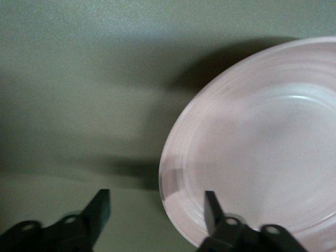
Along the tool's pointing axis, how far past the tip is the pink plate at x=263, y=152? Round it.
Approx. 1 centimeter.

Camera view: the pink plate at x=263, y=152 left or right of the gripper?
Right!

